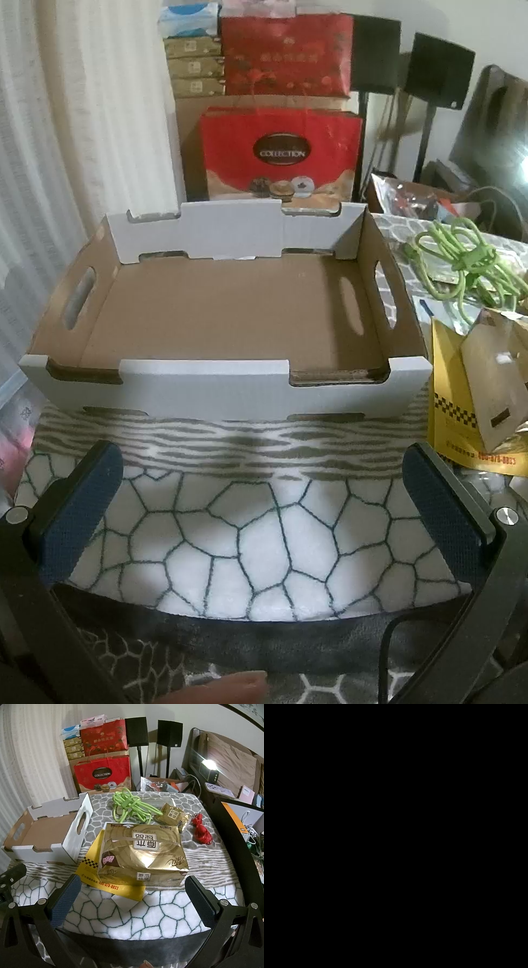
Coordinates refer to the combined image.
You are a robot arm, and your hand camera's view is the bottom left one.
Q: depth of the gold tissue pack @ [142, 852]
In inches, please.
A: 6.6 inches
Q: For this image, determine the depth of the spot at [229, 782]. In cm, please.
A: 65.1 centimeters
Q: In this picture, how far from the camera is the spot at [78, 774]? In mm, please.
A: 633 millimeters
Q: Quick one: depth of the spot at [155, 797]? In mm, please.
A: 371 millimeters
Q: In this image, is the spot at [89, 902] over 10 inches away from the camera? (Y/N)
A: N
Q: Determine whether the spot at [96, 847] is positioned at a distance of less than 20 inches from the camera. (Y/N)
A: Y
